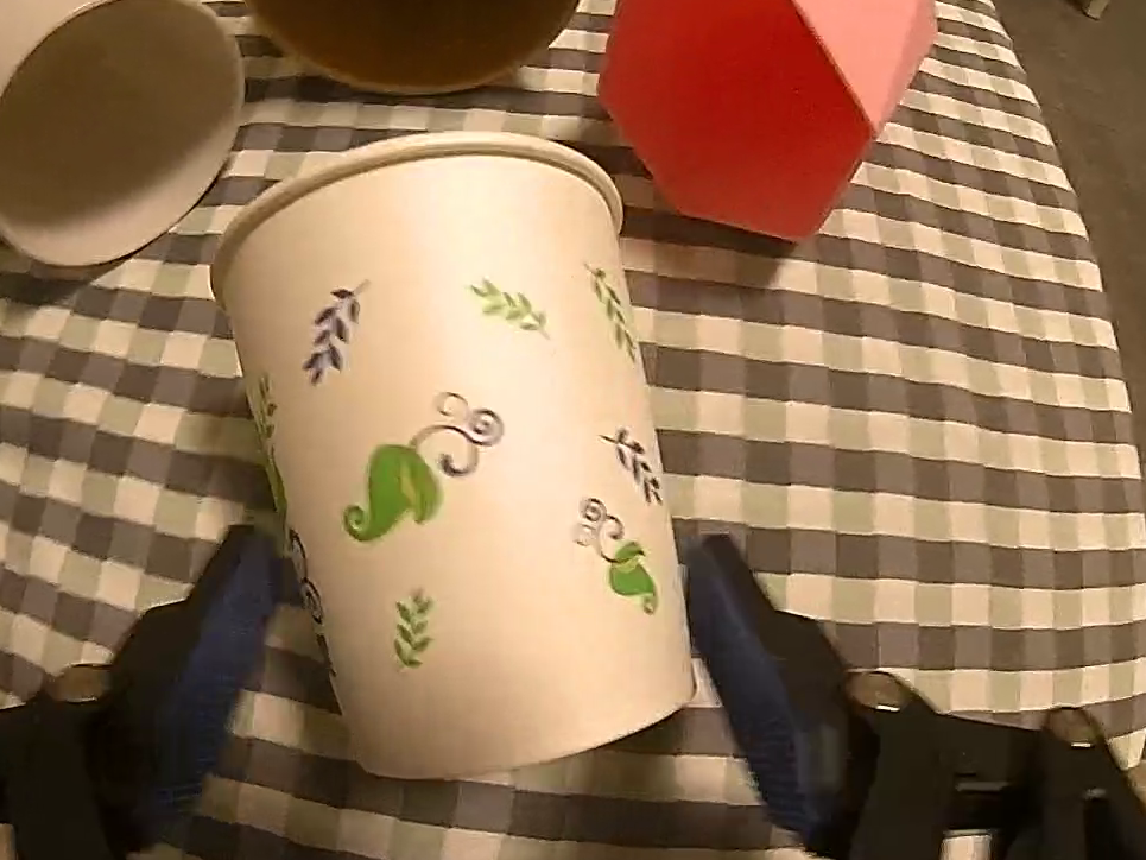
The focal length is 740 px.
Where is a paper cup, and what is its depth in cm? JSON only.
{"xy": [472, 455], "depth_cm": 8.9}
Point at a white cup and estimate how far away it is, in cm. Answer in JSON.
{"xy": [80, 99], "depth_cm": 18.2}
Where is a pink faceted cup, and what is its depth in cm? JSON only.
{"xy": [766, 75], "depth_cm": 13.0}
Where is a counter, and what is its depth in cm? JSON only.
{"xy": [897, 408], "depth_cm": 14.8}
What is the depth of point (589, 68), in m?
0.198
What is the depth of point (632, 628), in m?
0.089
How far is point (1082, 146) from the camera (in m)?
0.844
